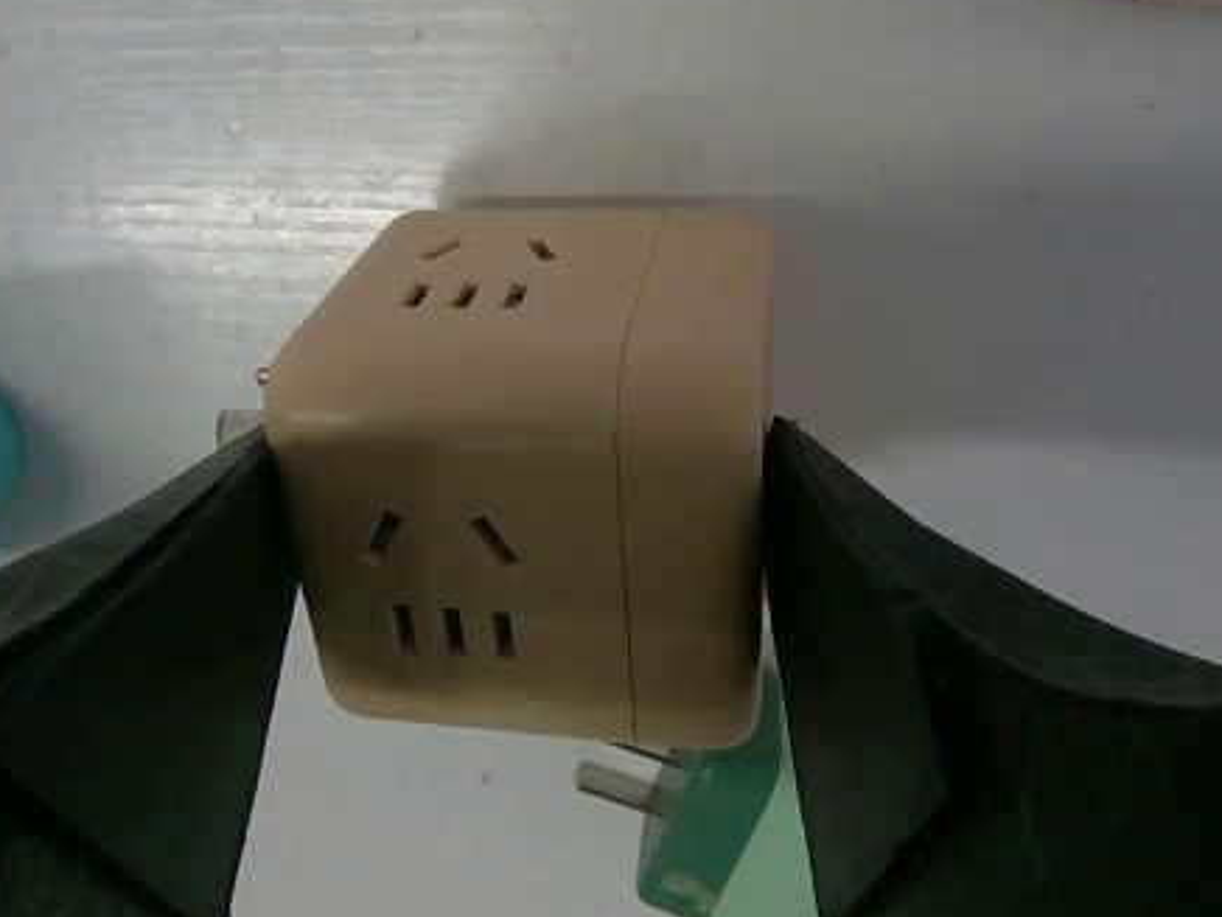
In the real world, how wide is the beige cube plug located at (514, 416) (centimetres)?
About 5.5 cm

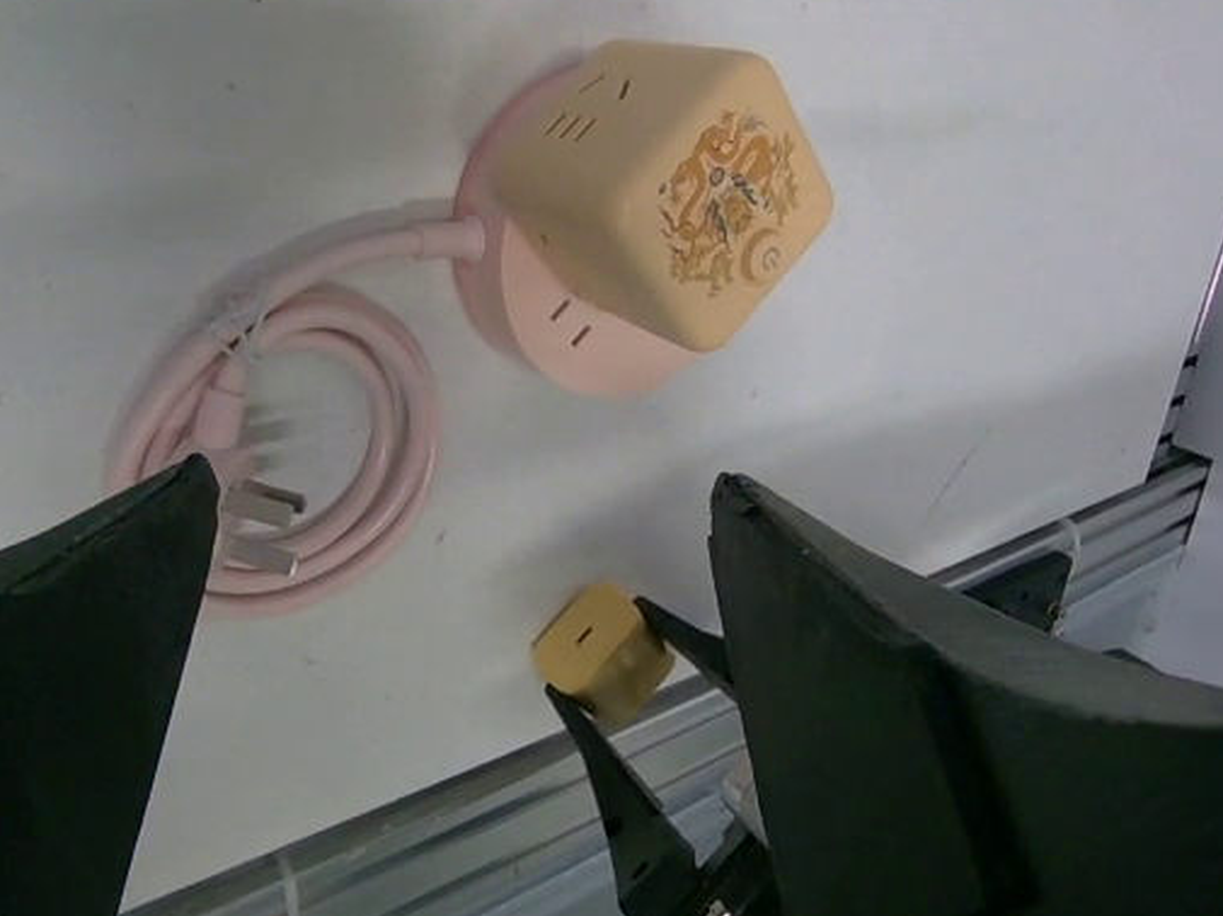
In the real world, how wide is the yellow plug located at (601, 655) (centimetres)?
About 4.7 cm

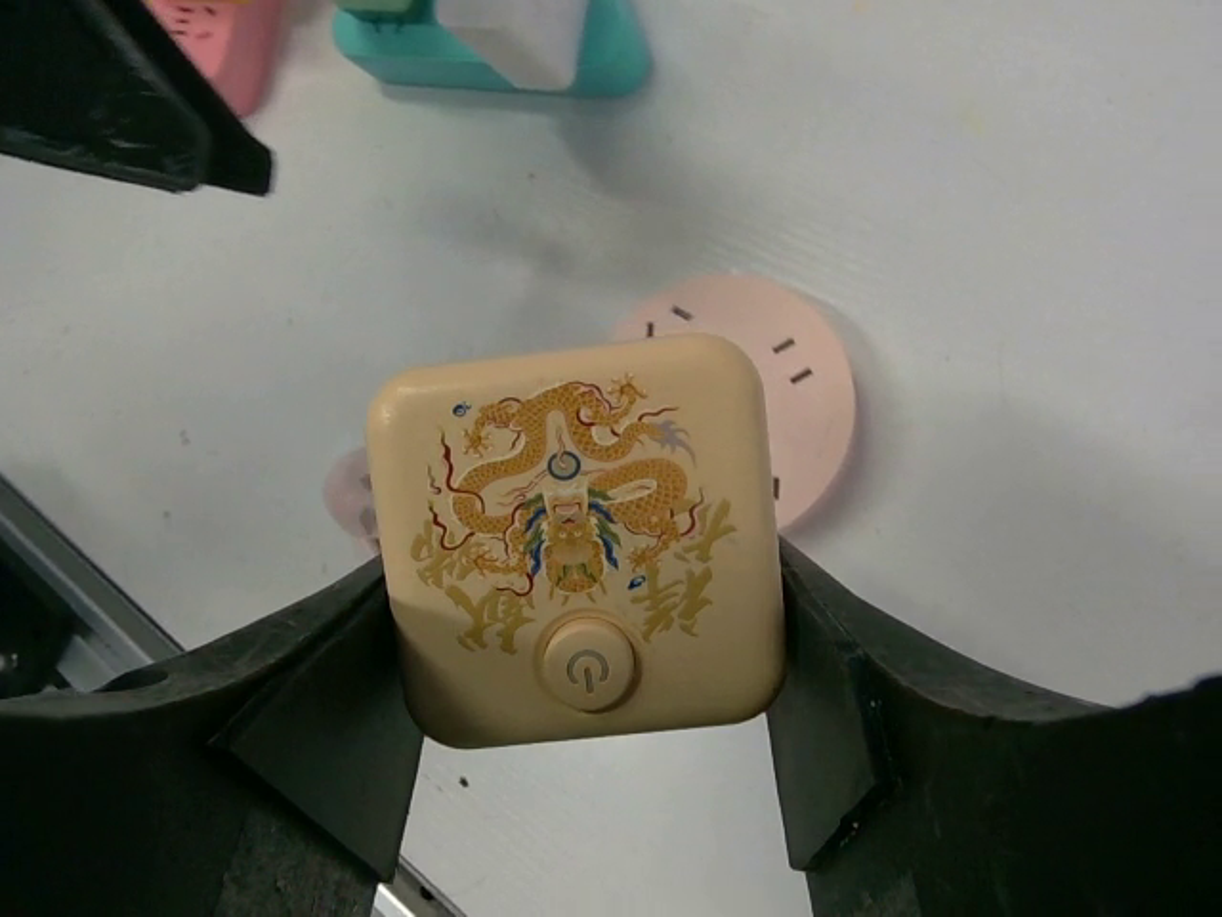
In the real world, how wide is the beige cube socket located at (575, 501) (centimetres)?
About 5.4 cm

